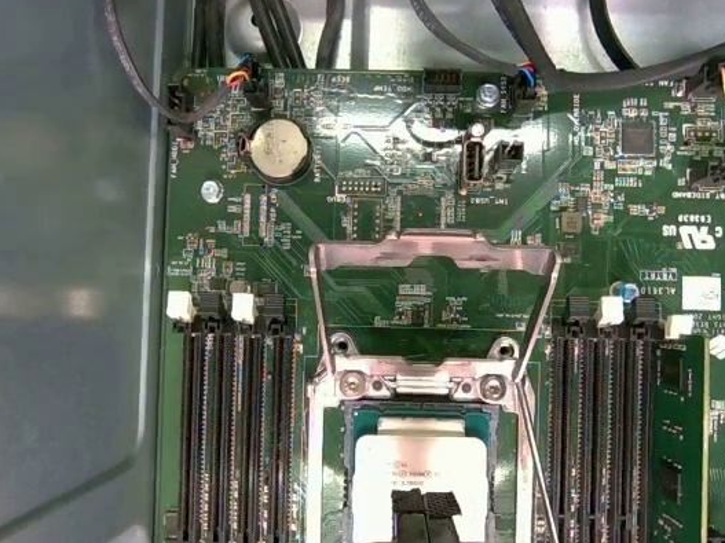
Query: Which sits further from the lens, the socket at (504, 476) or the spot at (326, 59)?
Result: The spot at (326, 59).
